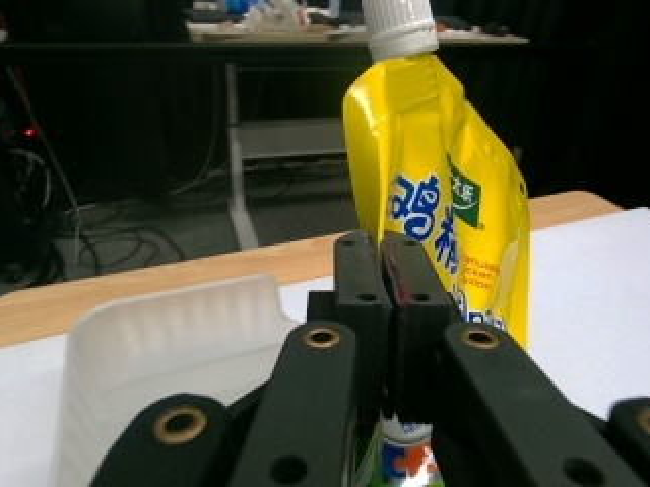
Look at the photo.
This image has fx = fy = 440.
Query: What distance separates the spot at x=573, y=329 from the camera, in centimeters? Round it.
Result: Approx. 39 centimeters
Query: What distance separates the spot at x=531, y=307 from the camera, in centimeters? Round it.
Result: Approx. 42 centimeters
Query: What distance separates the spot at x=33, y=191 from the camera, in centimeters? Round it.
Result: Approx. 142 centimeters
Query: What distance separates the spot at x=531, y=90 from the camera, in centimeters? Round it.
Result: Approx. 191 centimeters
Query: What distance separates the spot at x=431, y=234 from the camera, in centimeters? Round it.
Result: Approx. 13 centimeters
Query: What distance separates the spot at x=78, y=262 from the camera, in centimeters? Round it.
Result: Approx. 138 centimeters
